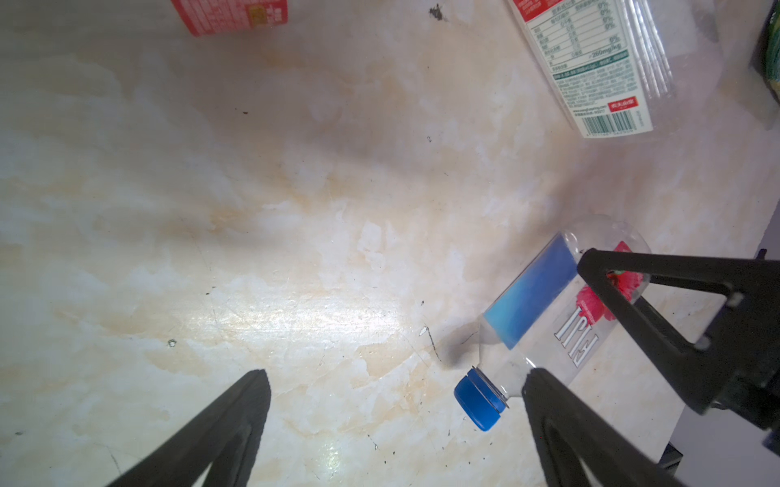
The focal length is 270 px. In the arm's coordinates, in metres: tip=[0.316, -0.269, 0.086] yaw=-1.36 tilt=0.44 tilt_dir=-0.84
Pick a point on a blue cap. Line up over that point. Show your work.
Blue cap: at (483, 404)
Going straight down, the gripper lands at: (342, 291)
Error right in the picture ≈ 0.080 m
Error up in the picture ≈ -0.072 m
Picture right, in the arm's axes = (cos(yaw), sin(yaw)) = (cos(-1.36), sin(-1.36)) = (0.209, -0.978)
Picture up, in the arm's axes = (-sin(yaw), cos(yaw)) = (0.978, 0.209)
Move = error right × picture right + error up × picture up = 0.080 × (0.209, -0.978) + (-0.072) × (0.978, 0.209) = (-0.054, -0.093) m
Goal = tip + move = (0.316, -0.269) + (-0.054, -0.093) = (0.262, -0.362) m
Distance to move = √((-0.054)² + (-0.093)²) = 0.108 m
Lined up before moving (within 0.02 m)? 0.108 ≥ 0.02, so no
